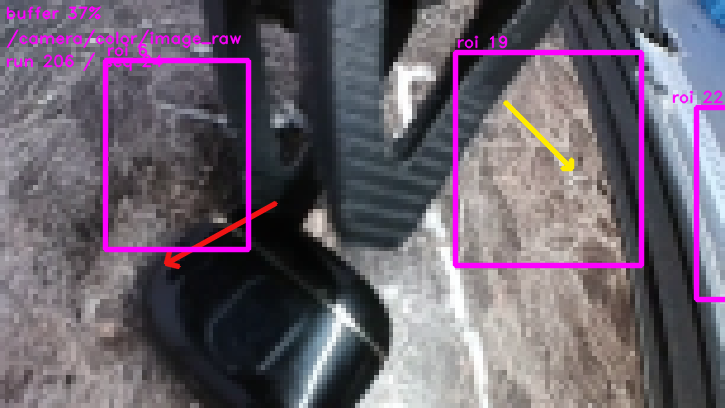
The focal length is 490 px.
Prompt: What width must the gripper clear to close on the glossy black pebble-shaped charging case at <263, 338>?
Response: approximately 5 cm

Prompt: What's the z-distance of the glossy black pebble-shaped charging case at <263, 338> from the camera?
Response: approximately 9 cm

